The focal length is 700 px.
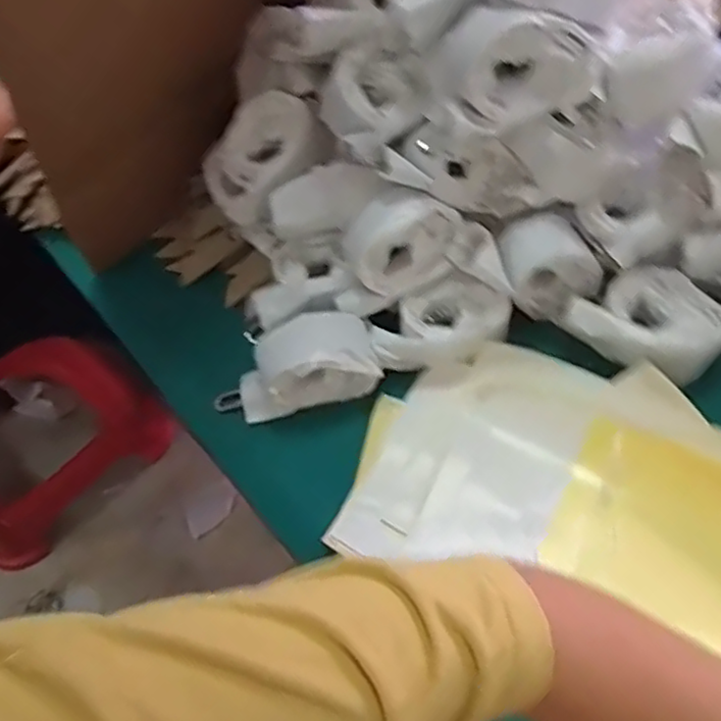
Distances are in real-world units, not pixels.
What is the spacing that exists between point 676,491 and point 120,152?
1.738 feet

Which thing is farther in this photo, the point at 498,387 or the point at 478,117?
the point at 498,387

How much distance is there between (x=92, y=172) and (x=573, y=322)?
0.430 metres

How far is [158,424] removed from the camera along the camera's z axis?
139.6cm

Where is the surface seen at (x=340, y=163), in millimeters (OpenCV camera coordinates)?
(-16, -159, 564)

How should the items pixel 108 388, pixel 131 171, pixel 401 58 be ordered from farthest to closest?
pixel 108 388, pixel 131 171, pixel 401 58

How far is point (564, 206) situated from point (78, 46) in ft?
1.248

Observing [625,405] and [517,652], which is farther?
[625,405]

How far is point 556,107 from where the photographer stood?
0.510 metres

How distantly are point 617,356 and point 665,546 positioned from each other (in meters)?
0.149

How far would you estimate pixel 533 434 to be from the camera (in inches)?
20.98

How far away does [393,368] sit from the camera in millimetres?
576

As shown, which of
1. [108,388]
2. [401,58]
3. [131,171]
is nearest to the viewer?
[401,58]

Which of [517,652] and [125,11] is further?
[125,11]

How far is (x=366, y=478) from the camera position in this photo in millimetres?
541

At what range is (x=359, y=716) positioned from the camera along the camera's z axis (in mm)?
226

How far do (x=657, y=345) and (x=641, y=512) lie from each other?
0.424 ft

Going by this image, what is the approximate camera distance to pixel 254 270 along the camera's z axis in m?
0.668

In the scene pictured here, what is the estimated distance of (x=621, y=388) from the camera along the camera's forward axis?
20.44 inches

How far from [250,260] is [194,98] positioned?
0.502ft

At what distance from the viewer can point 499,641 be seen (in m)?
0.255

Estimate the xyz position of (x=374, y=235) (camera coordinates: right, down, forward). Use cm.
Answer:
(1.1, -9.8, 54.8)

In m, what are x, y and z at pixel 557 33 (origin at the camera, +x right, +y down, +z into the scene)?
(0.135, -0.225, 0.476)
